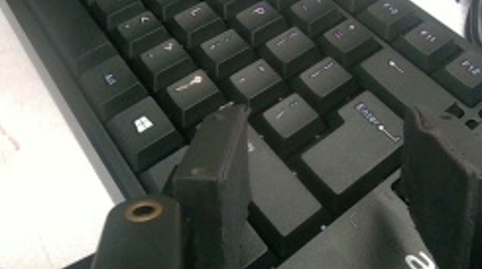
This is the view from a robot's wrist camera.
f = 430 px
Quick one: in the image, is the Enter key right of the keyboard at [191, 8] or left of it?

Right

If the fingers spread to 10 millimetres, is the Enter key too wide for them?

Yes

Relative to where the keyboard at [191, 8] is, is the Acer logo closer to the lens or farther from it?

Closer

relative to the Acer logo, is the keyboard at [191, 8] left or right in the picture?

Left

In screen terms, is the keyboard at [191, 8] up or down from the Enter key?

Up

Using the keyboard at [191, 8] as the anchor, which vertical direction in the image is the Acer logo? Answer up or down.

Down

